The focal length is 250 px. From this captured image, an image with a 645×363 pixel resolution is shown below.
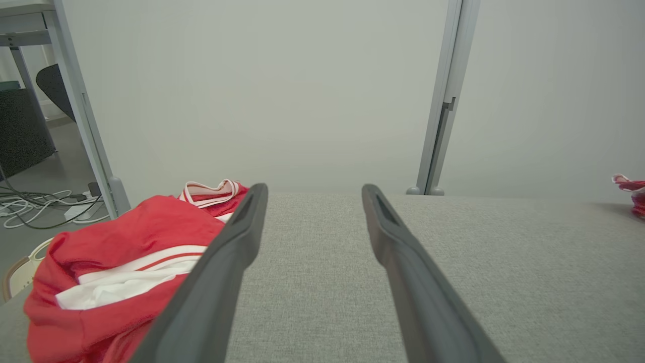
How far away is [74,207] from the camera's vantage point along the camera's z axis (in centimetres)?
100.8

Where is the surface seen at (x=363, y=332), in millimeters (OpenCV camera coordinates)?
(33, 133, 205)

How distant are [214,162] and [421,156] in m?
0.60

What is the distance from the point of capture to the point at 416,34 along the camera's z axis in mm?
570

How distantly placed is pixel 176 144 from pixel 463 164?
2.729 feet

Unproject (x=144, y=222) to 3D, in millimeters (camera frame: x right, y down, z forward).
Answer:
(-197, 52, 265)

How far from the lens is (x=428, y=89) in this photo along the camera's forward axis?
619mm

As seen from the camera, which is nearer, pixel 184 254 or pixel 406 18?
pixel 184 254

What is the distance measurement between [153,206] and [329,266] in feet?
0.71

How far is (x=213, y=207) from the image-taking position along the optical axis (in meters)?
0.34

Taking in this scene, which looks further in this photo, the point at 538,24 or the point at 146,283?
the point at 538,24

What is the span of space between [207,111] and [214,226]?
0.48 metres

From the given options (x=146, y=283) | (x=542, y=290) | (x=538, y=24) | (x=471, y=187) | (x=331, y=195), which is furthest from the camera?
(x=471, y=187)

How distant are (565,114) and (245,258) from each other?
874 millimetres

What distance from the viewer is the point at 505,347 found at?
19.2 cm

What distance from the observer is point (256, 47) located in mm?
599

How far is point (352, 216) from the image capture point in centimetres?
36.7

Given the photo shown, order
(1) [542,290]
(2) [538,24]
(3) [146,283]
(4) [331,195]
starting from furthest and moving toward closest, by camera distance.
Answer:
(2) [538,24], (4) [331,195], (1) [542,290], (3) [146,283]

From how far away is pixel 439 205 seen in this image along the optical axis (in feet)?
1.32

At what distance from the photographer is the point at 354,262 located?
0.28 meters

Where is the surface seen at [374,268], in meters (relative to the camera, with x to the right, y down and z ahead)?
(0.055, 0.102, 0.268)

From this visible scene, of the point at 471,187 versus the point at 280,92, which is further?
the point at 471,187

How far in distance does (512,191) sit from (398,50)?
53.4 cm
